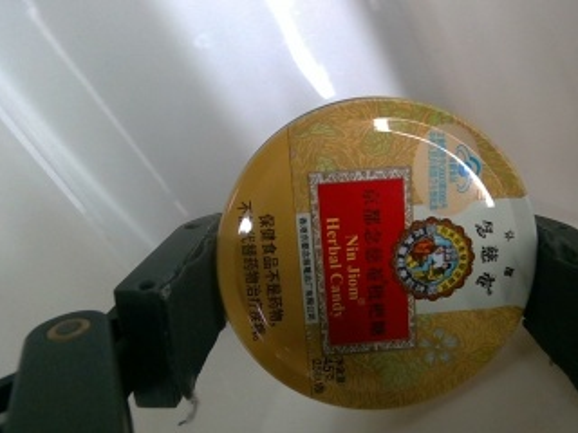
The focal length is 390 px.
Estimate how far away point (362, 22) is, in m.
0.16
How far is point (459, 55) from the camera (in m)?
0.17
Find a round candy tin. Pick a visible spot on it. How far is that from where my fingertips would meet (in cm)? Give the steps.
Where the fingertips would meet: pixel (369, 246), depth ~ 11.2 cm
Round candy tin: pixel (378, 237), depth ~ 8.2 cm
Forward = object depth - fingertip depth = 8.2 - 11.2 = -3.0 cm
Right of the fingertips ~ -0.1 cm
Down from the fingertips ~ -0.4 cm
Total distance = sqrt(forward**2 + right**2 + down**2) = sqrt((-3.0)**2 + (-0.1)**2 + (-0.4)**2) = 3.0 cm
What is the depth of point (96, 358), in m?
0.06
